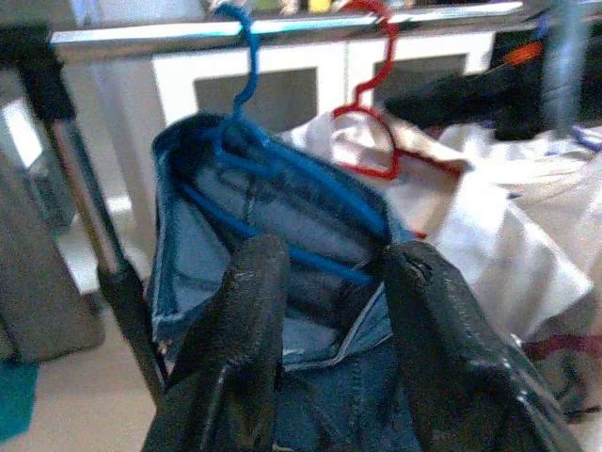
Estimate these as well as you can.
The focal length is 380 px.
I want to know how far point column 256, row 164 is from the camera.
(A) 28.2 cm
(B) 4.0 cm
(C) 14.7 cm
(D) 7.7 cm
-> (A)
Which is the closer of the two, point column 245, row 205 or point column 345, row 74?
(A) point column 345, row 74
(B) point column 245, row 205
-> (B)
Which of point column 49, row 286 and point column 336, row 264 is at the greater distance from the camera?
(A) point column 336, row 264
(B) point column 49, row 286
-> (B)
